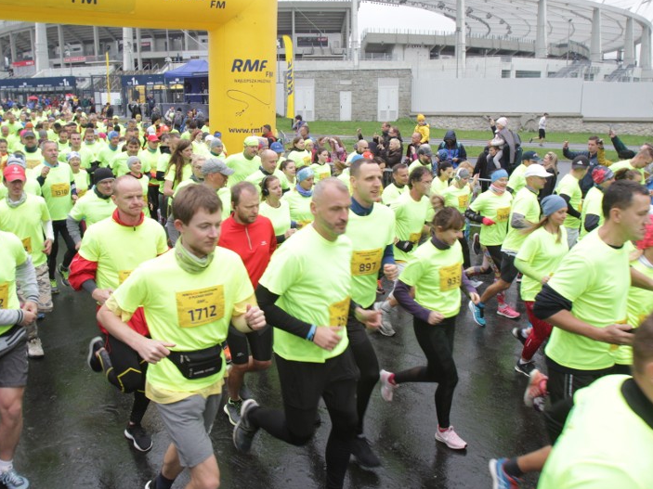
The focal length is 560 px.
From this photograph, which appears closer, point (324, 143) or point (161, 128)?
point (324, 143)

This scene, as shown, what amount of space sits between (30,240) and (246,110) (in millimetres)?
6836

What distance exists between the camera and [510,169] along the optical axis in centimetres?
1177

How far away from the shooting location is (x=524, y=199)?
6.81 m

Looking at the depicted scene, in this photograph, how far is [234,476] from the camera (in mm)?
3911

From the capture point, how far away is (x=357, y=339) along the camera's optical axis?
13.1 feet

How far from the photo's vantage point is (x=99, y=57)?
7151 centimetres

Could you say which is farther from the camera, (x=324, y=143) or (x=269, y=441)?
(x=324, y=143)

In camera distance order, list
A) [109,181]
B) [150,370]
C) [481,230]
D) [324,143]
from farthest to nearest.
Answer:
[324,143] → [481,230] → [109,181] → [150,370]

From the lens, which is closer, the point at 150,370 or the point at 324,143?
the point at 150,370

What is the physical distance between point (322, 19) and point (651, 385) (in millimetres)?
68742

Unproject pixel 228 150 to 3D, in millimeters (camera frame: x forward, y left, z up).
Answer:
(12370, 2160, 2077)

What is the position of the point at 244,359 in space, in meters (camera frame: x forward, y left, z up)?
(4.22, 0.61, -0.86)

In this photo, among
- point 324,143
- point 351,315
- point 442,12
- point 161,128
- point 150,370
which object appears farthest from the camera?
point 442,12

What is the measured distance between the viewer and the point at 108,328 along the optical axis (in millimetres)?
2980

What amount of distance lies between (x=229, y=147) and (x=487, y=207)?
6.64 m

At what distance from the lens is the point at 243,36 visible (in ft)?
37.8

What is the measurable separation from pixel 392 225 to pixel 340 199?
142cm

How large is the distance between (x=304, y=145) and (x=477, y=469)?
8.48m

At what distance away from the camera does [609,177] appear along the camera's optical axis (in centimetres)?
786

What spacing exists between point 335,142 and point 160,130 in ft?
21.3

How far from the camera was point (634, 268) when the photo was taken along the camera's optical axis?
13.2ft

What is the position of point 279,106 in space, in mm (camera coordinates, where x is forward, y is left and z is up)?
(39570, 3354, 9788)
